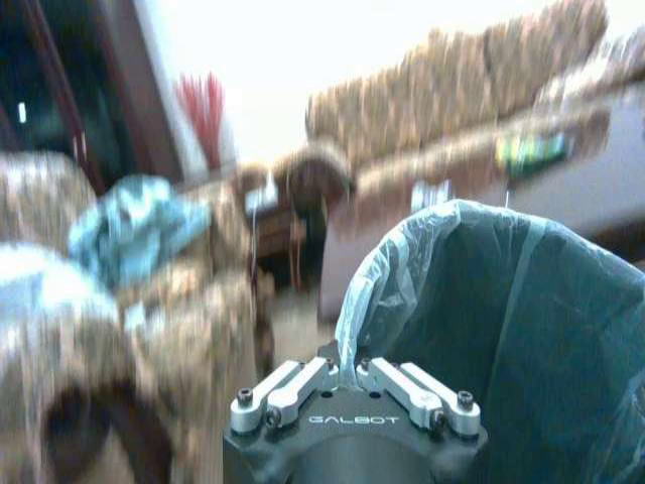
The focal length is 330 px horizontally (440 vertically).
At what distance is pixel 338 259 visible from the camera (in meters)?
1.113

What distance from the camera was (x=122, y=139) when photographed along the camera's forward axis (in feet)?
7.682

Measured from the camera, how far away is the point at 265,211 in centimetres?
193.1

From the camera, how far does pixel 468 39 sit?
230.5 cm

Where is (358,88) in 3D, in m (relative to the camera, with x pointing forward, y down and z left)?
(2.367, -0.849, -0.228)

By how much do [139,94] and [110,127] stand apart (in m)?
0.287

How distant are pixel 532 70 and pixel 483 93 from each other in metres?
0.322

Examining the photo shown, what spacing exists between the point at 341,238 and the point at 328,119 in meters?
1.252

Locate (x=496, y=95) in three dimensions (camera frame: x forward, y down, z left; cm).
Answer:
(224.1, -77.1, -116.4)

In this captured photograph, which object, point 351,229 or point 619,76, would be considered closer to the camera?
point 351,229

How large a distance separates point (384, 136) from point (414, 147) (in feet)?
0.721

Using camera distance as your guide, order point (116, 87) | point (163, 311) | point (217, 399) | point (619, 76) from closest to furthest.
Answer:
point (217, 399) < point (163, 311) < point (619, 76) < point (116, 87)

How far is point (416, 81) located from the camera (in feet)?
7.582

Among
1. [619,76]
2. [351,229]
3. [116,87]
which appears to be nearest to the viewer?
[351,229]

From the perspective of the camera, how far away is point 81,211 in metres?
1.349

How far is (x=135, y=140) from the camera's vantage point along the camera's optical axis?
2354mm

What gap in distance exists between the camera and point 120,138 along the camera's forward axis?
2.344 meters

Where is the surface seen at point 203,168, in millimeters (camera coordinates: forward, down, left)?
(2720, -474, 1026)

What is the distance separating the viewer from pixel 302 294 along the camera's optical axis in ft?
6.308

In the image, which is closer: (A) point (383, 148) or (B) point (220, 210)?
(B) point (220, 210)

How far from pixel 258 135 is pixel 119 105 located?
0.984 m

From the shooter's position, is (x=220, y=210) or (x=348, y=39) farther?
(x=348, y=39)

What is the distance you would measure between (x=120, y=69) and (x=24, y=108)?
28.74 inches
